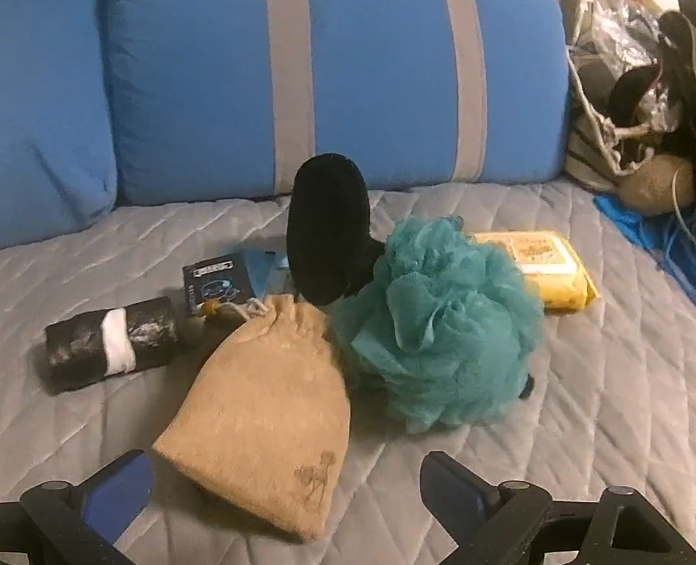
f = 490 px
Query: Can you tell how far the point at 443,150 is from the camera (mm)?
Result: Close to 558 mm.
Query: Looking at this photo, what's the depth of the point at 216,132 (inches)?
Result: Estimated at 18.7 in.
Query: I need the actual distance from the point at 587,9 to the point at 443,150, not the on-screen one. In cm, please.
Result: Just about 41.9 cm.
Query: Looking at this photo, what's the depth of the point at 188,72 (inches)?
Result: It's 17.5 in away.
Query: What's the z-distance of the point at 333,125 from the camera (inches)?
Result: Depth: 19.9 in.
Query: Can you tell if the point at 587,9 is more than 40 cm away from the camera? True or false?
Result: True
